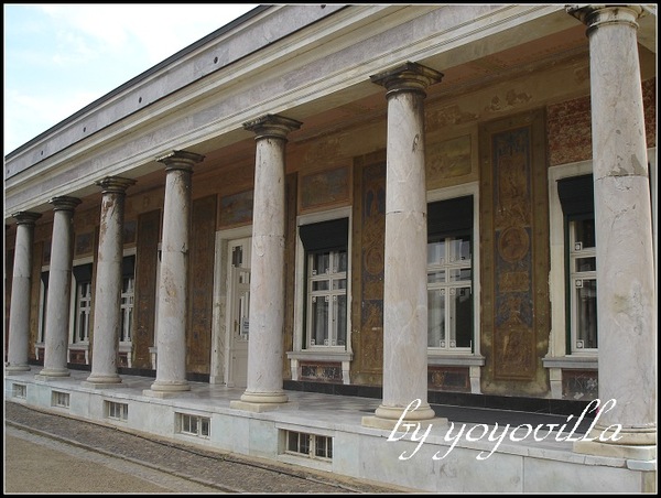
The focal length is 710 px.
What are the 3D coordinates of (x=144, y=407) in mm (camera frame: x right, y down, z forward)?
(-2990, 2547, 11453)

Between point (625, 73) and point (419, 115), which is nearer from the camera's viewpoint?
point (625, 73)

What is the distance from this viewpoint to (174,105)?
11625mm

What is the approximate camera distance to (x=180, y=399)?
11.1 meters

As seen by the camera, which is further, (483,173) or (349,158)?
(349,158)

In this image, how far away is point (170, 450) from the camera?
390 inches

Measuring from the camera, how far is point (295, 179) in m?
13.5

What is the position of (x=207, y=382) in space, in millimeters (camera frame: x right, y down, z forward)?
(-2566, 2796, 14852)

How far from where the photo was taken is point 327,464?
823 cm

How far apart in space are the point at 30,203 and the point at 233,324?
20.2 ft

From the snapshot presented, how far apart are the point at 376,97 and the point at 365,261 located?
2741 mm

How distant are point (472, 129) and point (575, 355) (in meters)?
3.59

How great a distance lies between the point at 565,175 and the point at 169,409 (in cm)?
671

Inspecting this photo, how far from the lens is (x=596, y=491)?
18.7 feet

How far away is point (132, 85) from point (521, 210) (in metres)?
7.50

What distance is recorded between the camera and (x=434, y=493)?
22.7ft

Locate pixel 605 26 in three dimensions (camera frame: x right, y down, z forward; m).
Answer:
(2.43, -1.96, 6.28)

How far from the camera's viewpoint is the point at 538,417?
8734mm

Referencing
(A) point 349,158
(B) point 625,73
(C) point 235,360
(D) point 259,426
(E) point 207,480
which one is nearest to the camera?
(B) point 625,73

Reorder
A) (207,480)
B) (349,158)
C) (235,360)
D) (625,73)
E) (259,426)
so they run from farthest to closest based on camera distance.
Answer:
(235,360)
(349,158)
(259,426)
(207,480)
(625,73)

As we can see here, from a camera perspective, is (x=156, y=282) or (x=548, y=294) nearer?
(x=548, y=294)

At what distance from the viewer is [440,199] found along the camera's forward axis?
35.4 feet

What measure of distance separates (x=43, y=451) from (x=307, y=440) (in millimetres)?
3982
